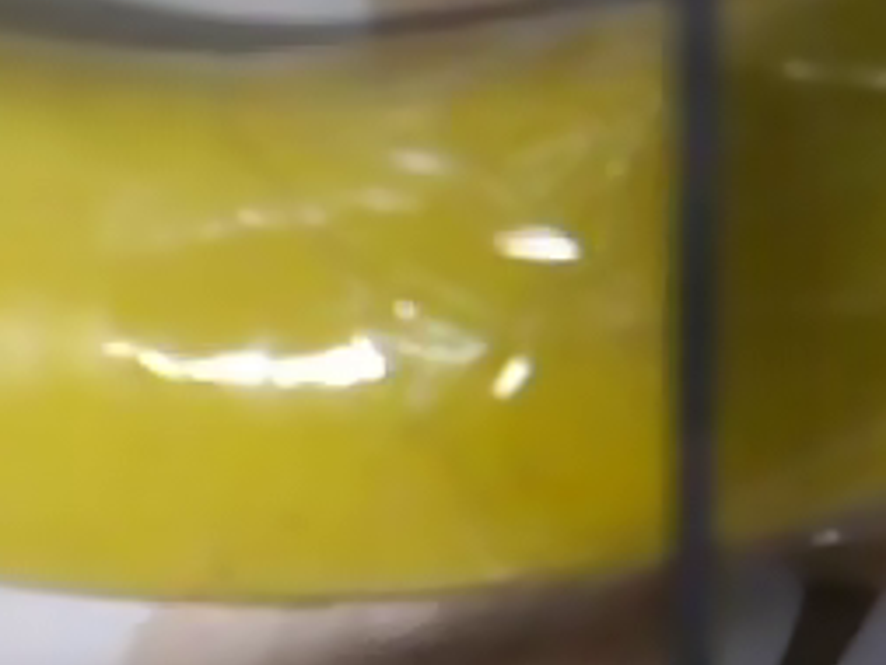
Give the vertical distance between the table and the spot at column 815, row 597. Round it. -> around 0.00 meters
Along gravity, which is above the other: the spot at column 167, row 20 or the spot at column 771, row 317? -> the spot at column 771, row 317
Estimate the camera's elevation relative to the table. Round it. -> around 0.13 meters
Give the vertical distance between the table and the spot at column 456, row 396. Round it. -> around 0.03 meters
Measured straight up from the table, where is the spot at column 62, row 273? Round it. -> around 0.03 meters
